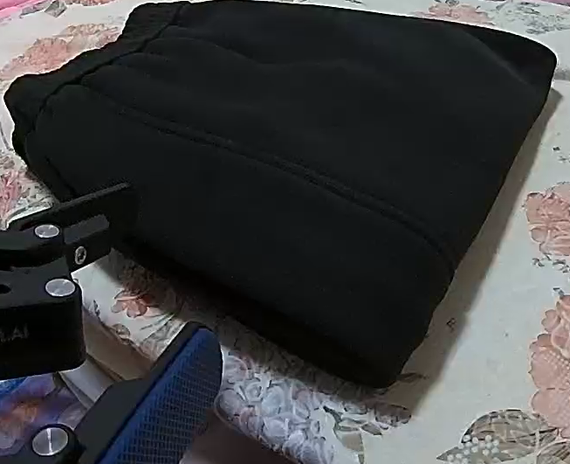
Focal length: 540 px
| the spot at (92, 38) vs the spot at (296, 174) farther | the spot at (92, 38) |
| the spot at (57, 262)–the spot at (92, 38) distance | 46.4 centimeters |
| true distance the spot at (451, 172) to the spot at (296, 174) | 7.6 centimeters |
